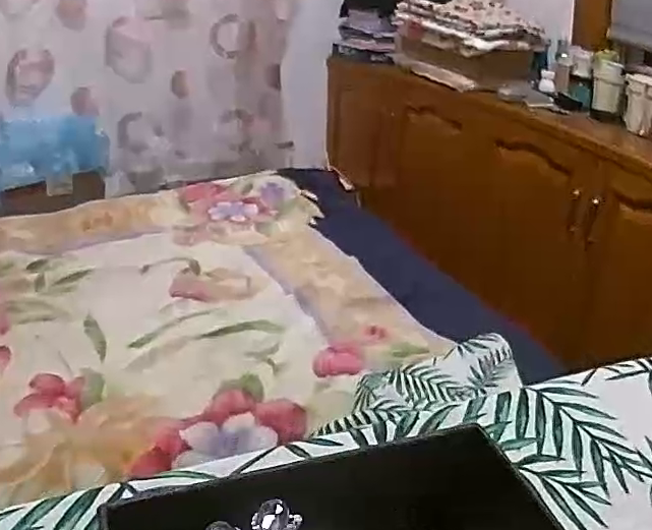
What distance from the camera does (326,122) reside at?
2.26m

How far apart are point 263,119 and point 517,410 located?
1.90m

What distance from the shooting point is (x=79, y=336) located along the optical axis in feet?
2.79

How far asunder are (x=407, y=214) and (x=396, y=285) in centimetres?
91.9

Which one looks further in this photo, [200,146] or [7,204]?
[200,146]

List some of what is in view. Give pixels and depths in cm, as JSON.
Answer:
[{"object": "floral bed", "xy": [50, 337], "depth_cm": 84.2}, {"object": "black jewelry box", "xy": [408, 461], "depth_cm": 19.1}, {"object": "wooden cabinet", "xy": [558, 204], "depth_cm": 141.1}]

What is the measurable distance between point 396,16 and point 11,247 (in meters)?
1.26

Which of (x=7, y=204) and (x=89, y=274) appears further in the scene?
(x=7, y=204)

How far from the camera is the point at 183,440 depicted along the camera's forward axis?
0.64 meters

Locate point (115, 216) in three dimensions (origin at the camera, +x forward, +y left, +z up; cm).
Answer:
(123.9, 42.2, 11.2)

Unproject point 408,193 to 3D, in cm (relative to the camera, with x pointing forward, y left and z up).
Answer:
(192.2, -25.5, 22.5)

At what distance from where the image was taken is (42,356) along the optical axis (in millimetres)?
792

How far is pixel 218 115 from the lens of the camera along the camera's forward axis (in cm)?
201.0

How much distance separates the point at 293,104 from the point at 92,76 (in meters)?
0.69

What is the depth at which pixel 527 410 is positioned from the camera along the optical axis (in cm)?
30.3

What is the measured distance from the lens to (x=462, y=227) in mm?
1729

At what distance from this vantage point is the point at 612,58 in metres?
1.62

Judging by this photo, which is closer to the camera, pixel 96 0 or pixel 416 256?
pixel 416 256
